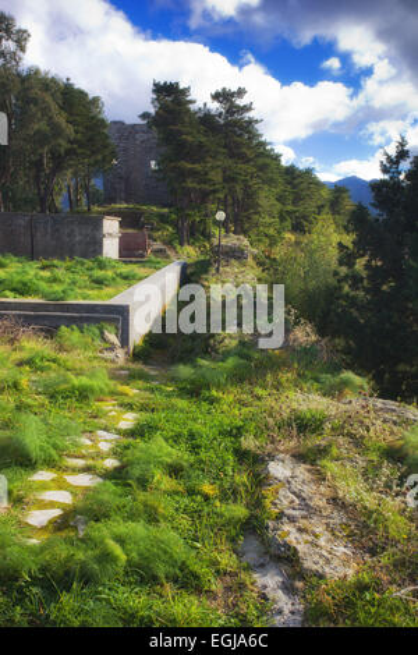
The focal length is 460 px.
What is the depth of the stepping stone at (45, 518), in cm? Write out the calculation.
Opposite edges: (26, 516), (62, 513)
Real span ≈ 22.5 cm
Span in pixels = √((62 − 26)² + (516 − 513)²) = 36 px
Distance = focal length × real span / span in pixels = 460 × 22.5 / 36 = 287.5 cm
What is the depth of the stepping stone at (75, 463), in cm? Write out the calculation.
Opposite edges: (66, 462), (86, 463)
Real span ≈ 16.0 cm
Span in pixels = √((86 − 66)² + (463 − 462)²) = 20 px
Distance = focal length × real span / span in pixels = 460 × 16.0 / 20 = 368.0 cm
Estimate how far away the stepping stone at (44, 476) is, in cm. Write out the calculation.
Opposite edges: (30, 476), (56, 477)
Real span ≈ 18.8 cm
Span in pixels = √((56 − 30)² + (477 − 476)²) = 26 px
Distance = focal length × real span / span in pixels = 460 × 18.8 / 26 = 332.6 cm
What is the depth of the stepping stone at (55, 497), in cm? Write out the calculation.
Opposite edges: (38, 495), (72, 498)
Real span ≈ 23.0 cm
Span in pixels = √((72 − 38)² + (498 − 495)²) = 34 px
Distance = focal length × real span / span in pixels = 460 × 23.0 / 34 = 311.2 cm
